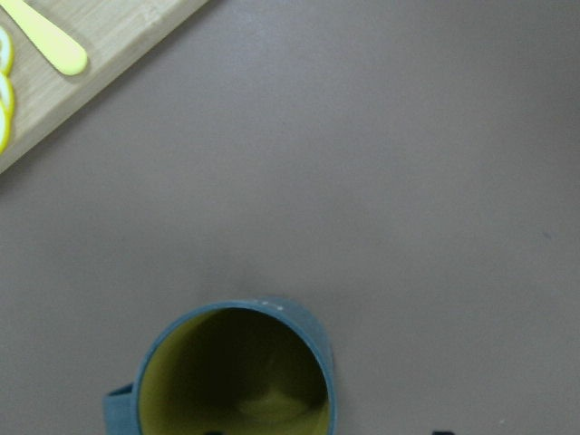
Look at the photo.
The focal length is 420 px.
Along the camera's viewing axis, the surface at (169,43) is 11.8 inches out.
The z-distance from the camera to the surface at (67,304) is 11.2 inches.
As far as I can tell, the surface at (543,246) is 10.0 inches from the camera.
The range from the camera to the surface at (146,242) is 11.1 inches.
